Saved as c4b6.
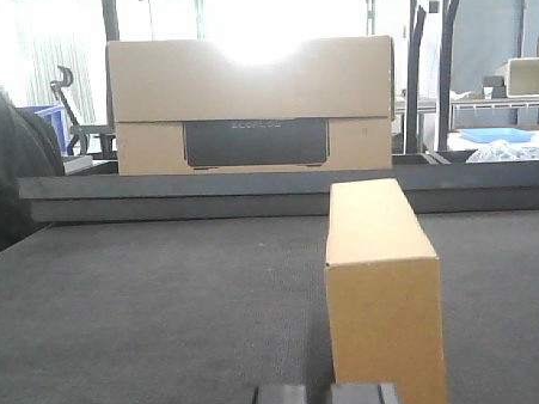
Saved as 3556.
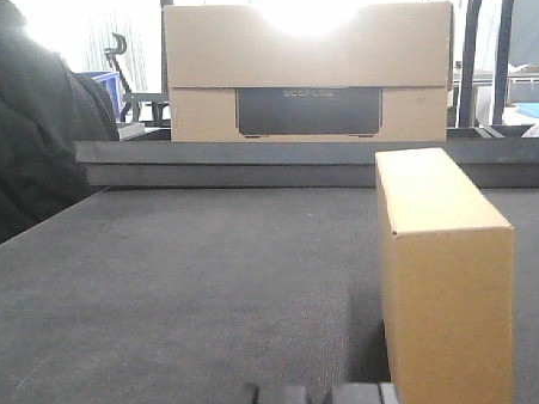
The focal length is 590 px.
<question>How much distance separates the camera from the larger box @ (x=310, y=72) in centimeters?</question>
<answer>approx. 98.5 centimeters</answer>
